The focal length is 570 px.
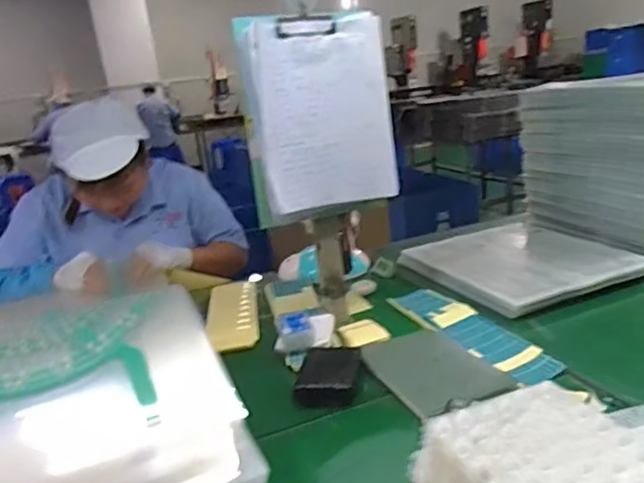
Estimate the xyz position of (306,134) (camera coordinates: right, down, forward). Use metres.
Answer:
(-0.023, -0.164, 0.878)

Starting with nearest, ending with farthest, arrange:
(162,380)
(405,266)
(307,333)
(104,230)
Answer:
(162,380)
(307,333)
(405,266)
(104,230)

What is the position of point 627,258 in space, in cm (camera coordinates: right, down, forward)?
(53.5, 3.0, 98.3)

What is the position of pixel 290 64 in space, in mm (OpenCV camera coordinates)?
(-45, -259, 847)

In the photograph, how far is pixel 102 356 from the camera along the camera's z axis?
71.3 centimetres

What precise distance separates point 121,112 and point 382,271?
685 millimetres

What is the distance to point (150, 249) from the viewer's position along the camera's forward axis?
122.0 centimetres

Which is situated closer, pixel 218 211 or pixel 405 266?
pixel 405 266

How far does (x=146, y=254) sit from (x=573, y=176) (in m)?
0.931

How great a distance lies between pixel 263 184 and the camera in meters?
0.881

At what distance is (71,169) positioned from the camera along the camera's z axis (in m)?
1.180

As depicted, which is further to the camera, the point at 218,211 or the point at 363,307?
the point at 218,211

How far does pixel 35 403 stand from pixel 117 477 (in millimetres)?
175

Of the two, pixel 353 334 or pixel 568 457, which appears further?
pixel 353 334

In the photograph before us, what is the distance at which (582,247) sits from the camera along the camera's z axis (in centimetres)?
105.1

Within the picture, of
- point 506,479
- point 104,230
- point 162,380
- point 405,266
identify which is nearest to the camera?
point 506,479

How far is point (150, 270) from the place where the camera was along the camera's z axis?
4.006 feet

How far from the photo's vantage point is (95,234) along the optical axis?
1.362 metres

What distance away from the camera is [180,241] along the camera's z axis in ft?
4.608

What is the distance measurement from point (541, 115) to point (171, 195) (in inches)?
34.30

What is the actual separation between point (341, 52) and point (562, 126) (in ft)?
1.964

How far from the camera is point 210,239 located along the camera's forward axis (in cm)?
145.2

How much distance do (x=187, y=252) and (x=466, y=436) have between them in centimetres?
100.3
